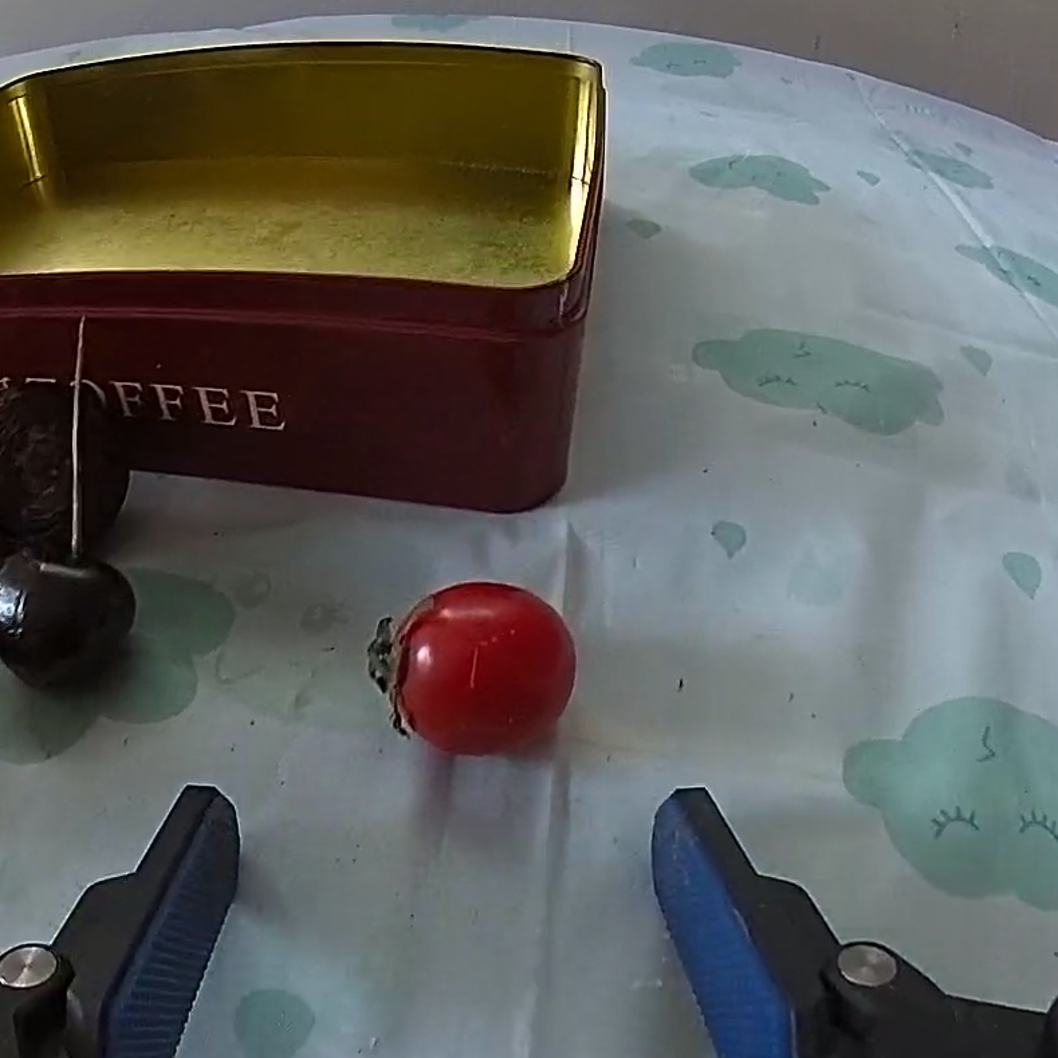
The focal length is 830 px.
In the camera image, which way does the gripper travel when it goes straight from the red tomato at x=480, y=667 over to the dark cherry at x=59, y=616: right or left?
left
In a 1x2 grid whose cells are indexed by decreasing x, which cell contains the dark cherry at x=59, y=616, column 0 or column 1?
column 1
